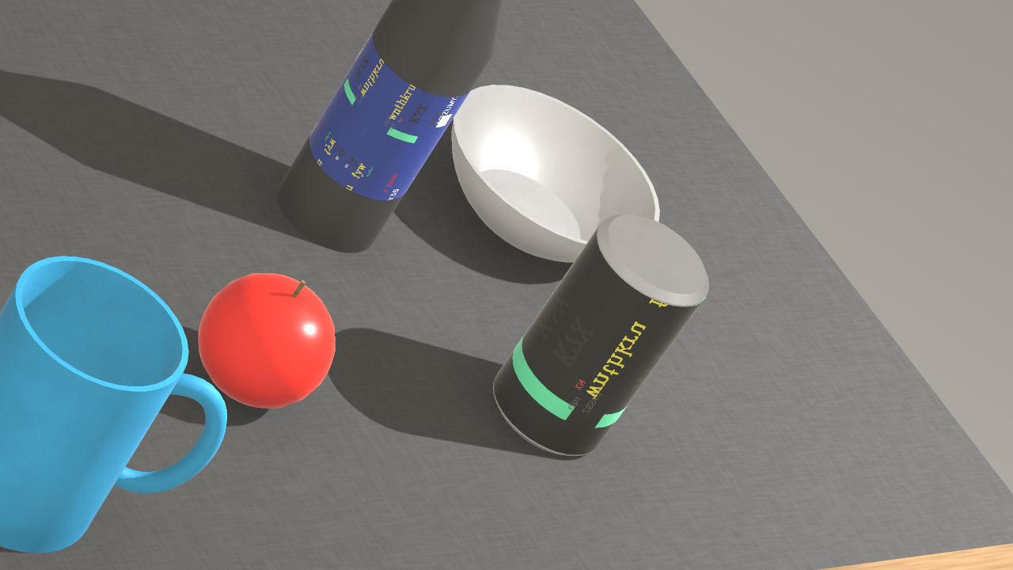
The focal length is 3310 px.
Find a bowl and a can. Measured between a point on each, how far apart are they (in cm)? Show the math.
Bowl: pixel (544, 171), depth: about 192.9 cm
Can: pixel (600, 335), depth: about 169.6 cm
Offset across the image: about 9.6 cm
Depth offset = 192.9 - 169.6 = 23.3 cm
Straight-line distance = sqrt(offset across the image^2 + depth offset^2) = sqrt(9.6^2 + 23.3^2) = 25.2 cm
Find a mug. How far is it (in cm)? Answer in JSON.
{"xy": [81, 414], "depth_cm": 144.1}
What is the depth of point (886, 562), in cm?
95.5
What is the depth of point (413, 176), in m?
1.77
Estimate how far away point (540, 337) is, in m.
1.72
